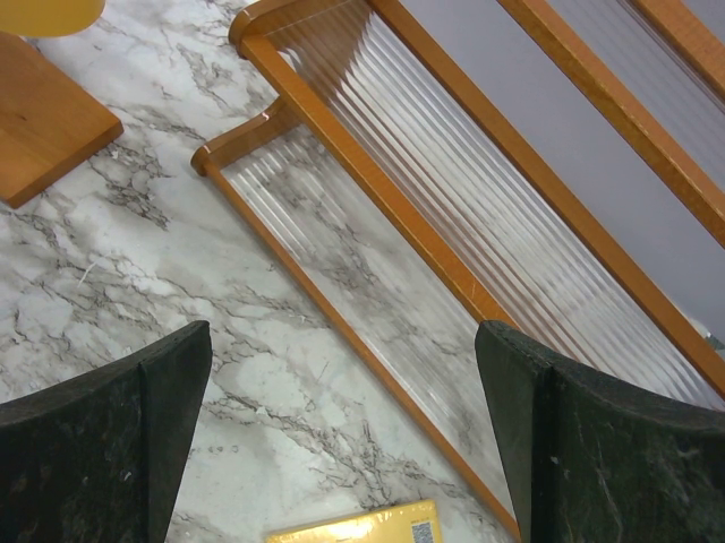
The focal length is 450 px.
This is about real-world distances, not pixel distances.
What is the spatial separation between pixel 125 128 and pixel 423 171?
0.315 m

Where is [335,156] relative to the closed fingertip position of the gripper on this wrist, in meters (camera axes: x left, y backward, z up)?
(0.013, -0.166, 0.101)

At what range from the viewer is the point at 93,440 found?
0.268 ft

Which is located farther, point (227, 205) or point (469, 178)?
point (469, 178)

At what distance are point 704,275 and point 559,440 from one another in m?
0.580

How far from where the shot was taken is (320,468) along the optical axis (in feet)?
1.274

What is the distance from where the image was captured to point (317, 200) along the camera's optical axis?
47.1 centimetres

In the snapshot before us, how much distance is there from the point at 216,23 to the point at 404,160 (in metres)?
0.268

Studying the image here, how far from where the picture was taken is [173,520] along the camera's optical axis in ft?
1.135

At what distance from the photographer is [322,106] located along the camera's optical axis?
317mm

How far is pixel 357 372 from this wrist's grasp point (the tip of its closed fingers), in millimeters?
286

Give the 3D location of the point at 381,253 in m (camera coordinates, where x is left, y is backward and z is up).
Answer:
(-0.017, -0.472, 0.021)

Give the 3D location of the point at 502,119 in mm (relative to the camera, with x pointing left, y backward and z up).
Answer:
(-113, -364, 127)

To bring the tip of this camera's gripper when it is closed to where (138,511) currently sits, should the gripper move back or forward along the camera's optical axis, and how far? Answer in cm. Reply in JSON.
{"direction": "back", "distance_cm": 5.1}

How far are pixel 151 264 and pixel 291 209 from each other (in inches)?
5.64

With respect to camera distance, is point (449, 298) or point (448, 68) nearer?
point (448, 68)

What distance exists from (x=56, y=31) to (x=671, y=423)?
0.345 m

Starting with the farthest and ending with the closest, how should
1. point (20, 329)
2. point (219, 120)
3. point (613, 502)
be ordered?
point (219, 120) > point (20, 329) > point (613, 502)

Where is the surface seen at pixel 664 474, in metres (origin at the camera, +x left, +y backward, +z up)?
(-0.040, -0.059, -0.027)

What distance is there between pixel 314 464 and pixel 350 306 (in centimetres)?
14.9

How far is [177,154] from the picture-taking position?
0.443 metres

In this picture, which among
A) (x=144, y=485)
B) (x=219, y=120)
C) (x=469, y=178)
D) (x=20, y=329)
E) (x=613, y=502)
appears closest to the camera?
(x=613, y=502)

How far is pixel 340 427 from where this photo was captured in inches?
15.94

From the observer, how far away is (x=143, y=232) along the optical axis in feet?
1.343

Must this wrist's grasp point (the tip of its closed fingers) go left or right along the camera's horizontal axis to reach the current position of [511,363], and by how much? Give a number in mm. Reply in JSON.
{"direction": "right", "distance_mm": 45}

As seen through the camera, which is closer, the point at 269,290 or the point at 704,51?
the point at 704,51

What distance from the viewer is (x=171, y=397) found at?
11.5 centimetres
